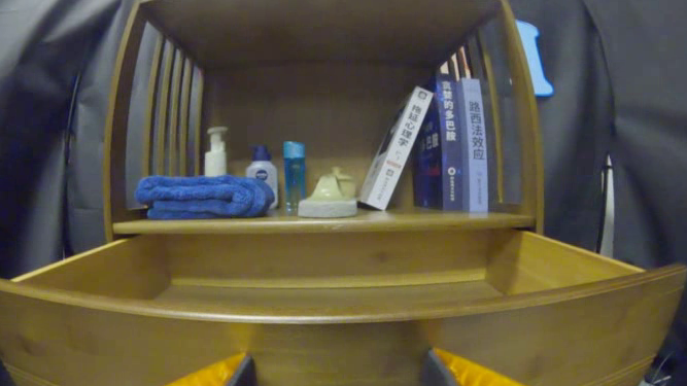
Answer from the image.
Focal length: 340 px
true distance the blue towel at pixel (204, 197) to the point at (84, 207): 485 millimetres.
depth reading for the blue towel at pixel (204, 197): 398 millimetres.
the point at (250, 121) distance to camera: 702 millimetres.
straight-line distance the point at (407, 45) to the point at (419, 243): 447 millimetres.
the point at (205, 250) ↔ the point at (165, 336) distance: 341 millimetres.
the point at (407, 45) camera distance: 612 millimetres.
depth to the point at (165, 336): 127 millimetres.
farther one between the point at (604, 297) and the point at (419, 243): The point at (419, 243).
